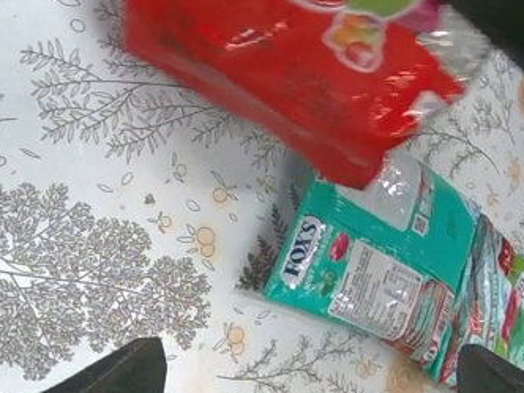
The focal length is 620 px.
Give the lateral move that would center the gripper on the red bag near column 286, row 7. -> Left: 11 millimeters
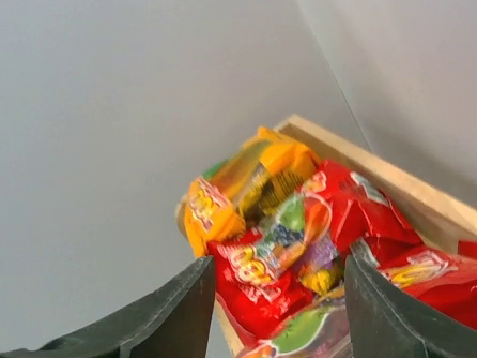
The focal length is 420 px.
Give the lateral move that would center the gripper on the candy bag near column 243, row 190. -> Left: 37 millimeters
